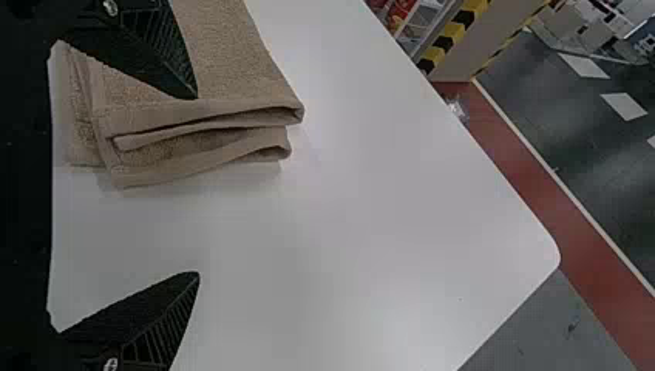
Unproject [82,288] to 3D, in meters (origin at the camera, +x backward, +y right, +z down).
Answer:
(-0.204, -0.154, 0.064)

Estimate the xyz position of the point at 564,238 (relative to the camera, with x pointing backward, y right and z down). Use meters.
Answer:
(-2.296, 1.602, 0.378)

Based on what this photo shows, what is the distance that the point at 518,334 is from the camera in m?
1.549

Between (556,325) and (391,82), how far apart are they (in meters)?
1.821

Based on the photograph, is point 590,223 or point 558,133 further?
point 558,133

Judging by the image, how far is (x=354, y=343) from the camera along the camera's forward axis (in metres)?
0.259

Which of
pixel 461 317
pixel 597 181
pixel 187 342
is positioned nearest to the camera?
pixel 187 342

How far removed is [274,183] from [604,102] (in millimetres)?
6752

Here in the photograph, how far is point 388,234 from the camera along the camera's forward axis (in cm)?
34.0

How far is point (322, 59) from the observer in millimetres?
468

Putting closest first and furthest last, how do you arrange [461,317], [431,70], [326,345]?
1. [326,345]
2. [461,317]
3. [431,70]

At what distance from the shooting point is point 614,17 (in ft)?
26.001

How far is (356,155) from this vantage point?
38.8cm

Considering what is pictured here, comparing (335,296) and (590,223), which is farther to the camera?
(590,223)

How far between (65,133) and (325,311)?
0.241 meters

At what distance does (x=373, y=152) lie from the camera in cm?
40.4

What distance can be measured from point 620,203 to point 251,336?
158.71 inches

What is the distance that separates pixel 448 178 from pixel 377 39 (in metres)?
0.282

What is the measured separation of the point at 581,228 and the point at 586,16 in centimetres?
620.1

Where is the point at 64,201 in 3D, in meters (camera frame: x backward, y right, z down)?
(-0.228, -0.184, 0.012)

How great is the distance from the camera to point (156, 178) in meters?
0.256

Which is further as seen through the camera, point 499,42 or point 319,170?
point 499,42

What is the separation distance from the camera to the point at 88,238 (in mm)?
220
